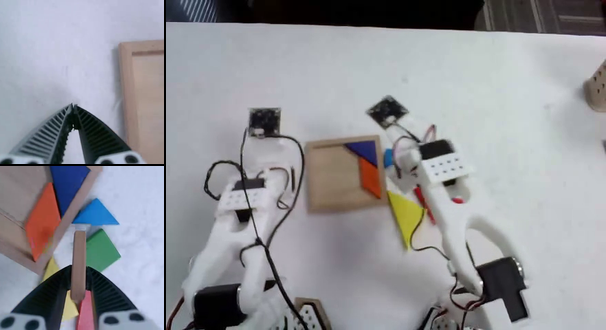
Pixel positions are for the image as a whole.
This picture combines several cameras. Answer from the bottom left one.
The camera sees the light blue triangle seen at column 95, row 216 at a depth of 0.150 m.
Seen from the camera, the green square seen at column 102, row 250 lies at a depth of 0.156 m.
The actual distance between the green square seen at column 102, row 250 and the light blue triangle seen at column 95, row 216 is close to 0.035 m.
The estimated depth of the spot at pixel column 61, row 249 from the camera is 0.163 m.
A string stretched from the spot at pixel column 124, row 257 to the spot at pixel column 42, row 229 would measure 0.091 m.
